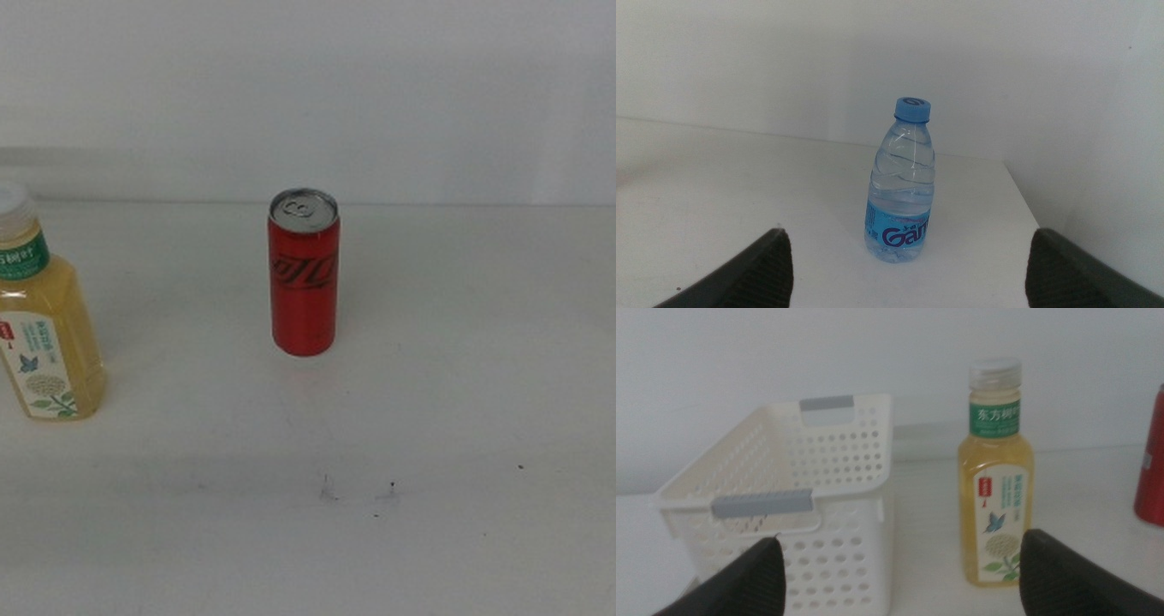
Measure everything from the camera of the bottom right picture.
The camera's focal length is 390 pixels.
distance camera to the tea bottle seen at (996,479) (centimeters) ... 30.8
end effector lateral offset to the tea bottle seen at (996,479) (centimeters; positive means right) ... 8.0
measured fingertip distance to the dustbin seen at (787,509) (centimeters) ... 17.2
